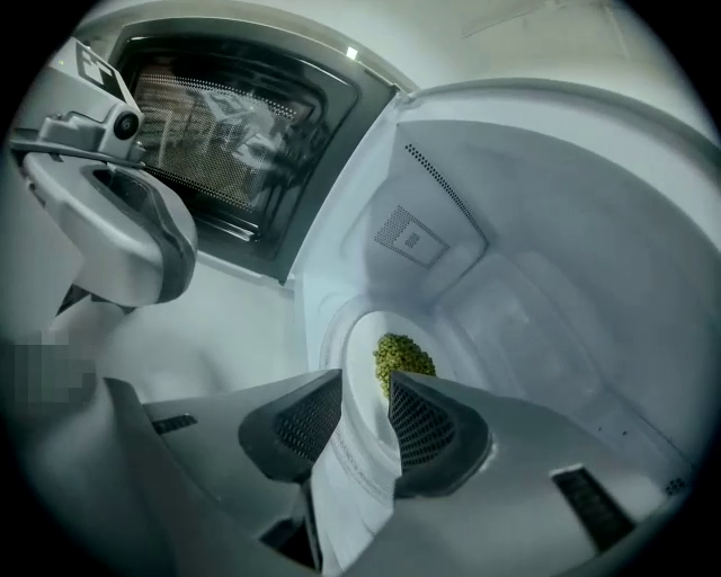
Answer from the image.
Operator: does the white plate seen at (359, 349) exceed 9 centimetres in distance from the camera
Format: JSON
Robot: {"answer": true}
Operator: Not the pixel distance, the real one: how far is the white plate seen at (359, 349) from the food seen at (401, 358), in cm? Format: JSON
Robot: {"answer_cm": 4.6}
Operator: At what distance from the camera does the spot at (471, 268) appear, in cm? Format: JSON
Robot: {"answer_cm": 27.4}
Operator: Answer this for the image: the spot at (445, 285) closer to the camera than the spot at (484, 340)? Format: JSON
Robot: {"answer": false}
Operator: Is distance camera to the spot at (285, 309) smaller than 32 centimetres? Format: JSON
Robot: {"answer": true}
